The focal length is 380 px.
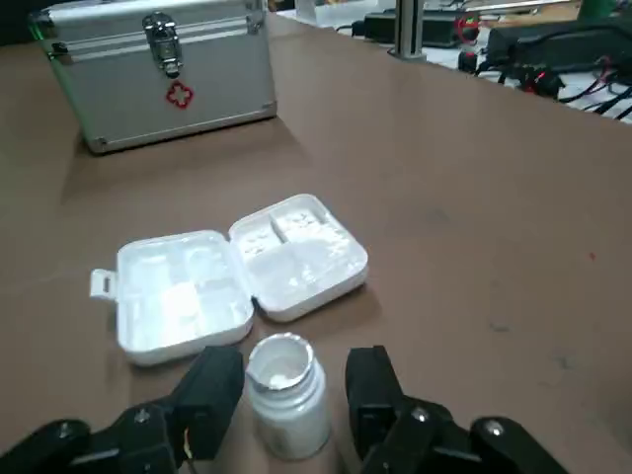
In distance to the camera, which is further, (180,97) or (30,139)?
(30,139)

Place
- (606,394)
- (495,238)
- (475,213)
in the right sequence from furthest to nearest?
(475,213) > (495,238) > (606,394)

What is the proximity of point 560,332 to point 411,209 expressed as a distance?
15.0cm

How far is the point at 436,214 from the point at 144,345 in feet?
0.78

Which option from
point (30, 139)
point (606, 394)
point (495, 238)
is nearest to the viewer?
point (606, 394)

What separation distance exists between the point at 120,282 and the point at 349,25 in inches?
44.84

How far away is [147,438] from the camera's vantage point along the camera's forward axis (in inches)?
3.55

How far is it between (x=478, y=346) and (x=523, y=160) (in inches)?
9.77

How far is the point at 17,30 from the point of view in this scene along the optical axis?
1388 mm

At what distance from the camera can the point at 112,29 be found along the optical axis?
1.354 ft

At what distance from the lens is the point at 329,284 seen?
234 mm

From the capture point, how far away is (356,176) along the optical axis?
1.262ft

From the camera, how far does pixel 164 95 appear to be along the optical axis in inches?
18.37

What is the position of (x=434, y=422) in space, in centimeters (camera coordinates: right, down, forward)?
(3.0, 4.6, 9.7)

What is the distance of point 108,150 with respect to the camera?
479 mm

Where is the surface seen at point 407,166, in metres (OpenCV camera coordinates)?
(0.091, -0.077, 0.393)

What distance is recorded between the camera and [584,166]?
1.190 feet

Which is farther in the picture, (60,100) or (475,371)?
(60,100)

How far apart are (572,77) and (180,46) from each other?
0.58m

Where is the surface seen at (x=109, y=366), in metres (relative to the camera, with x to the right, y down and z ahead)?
(-0.123, 0.074, 0.223)

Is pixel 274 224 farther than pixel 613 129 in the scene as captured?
No

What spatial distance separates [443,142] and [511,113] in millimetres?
130

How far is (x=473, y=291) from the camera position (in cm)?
24.7
